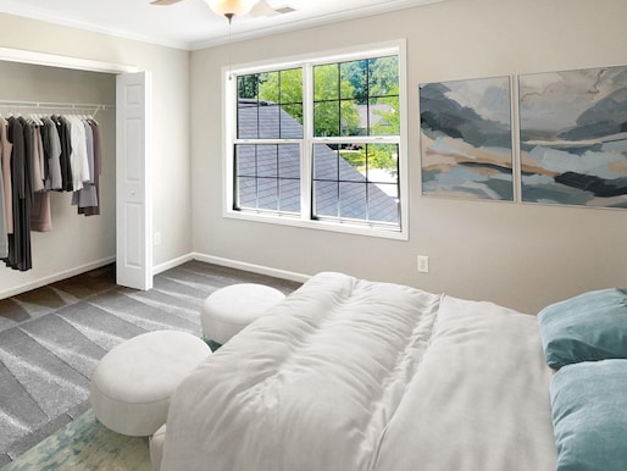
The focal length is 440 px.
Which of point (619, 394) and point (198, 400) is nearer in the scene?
point (619, 394)

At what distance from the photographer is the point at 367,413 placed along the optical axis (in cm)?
139

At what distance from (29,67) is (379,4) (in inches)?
130

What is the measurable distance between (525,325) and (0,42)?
4084 mm

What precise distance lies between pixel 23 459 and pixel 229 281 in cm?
271

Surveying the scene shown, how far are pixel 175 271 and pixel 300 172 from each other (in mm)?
1821

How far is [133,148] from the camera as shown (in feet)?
13.9

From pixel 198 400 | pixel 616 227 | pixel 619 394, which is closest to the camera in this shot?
pixel 619 394

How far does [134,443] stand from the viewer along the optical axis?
2060 millimetres

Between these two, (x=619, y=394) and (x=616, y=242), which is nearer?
(x=619, y=394)

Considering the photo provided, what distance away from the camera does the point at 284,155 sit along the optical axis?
4.60 meters

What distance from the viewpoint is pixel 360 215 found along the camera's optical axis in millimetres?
4211

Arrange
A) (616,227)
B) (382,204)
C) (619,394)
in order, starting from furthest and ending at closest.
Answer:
(382,204), (616,227), (619,394)

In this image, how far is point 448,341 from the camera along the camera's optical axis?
1816mm

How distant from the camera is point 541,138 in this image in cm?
314

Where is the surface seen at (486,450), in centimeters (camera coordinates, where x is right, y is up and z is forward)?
(46, -57, 120)

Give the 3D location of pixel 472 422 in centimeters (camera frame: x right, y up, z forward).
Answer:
(46, -54, 131)

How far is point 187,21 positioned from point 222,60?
796mm

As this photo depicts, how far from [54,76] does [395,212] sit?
3.65m

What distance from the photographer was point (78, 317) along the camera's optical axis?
3576 millimetres

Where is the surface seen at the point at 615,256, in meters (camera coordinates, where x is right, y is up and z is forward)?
(2.01, -0.14, 3.04)

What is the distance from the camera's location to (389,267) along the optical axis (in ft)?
13.0

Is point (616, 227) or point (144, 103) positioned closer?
point (616, 227)
